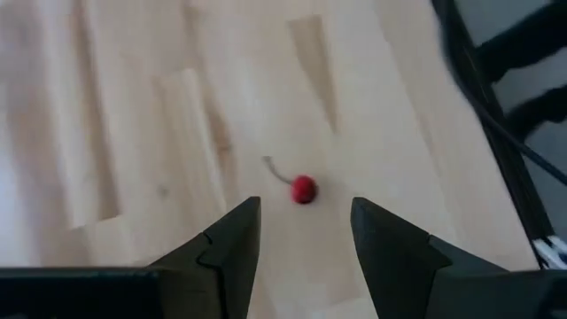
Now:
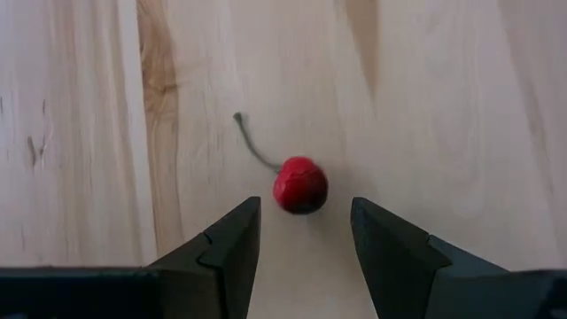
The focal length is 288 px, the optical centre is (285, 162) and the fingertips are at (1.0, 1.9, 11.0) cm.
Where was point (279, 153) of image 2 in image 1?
[291, 174]
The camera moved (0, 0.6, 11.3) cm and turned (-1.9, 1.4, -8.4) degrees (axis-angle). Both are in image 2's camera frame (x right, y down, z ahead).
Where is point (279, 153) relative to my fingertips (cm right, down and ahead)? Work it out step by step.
In image 1: (291, 174)
Lens distortion: small, but the point shifts too little to triangulate reliably
Estimated depth ≈ 12.9 cm
Right of the camera = (x - centre x) * depth / focal length = (279 - 285) * 12.9 / 288 = -0.3 cm
Down from the camera = (y - centre y) * depth / focal length = (153 - 162) * 12.9 / 288 = -0.4 cm
Offset = (right, down, depth) - fingertips = (-0.3, -0.4, 12.9) - (1.0, 1.9, 11.0) = (-1.3, -2.3, 1.9) cm
Is that point where the fingertips would close? no
